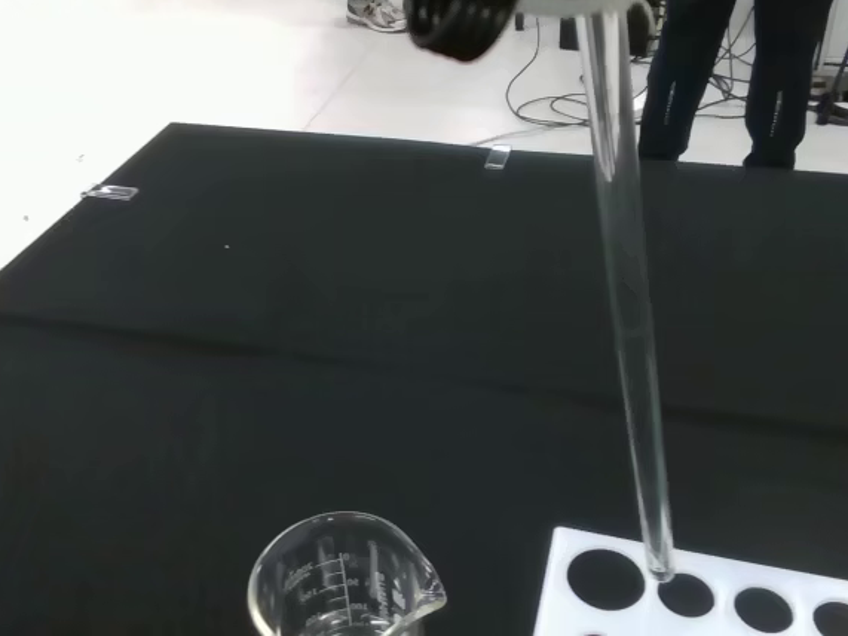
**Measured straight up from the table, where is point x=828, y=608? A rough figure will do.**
37 millimetres.

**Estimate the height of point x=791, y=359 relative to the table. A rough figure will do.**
0 millimetres.

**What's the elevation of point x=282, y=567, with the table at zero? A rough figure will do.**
87 millimetres.

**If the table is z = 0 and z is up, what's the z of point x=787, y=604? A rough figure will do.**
55 millimetres.

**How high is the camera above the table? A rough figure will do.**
389 millimetres.

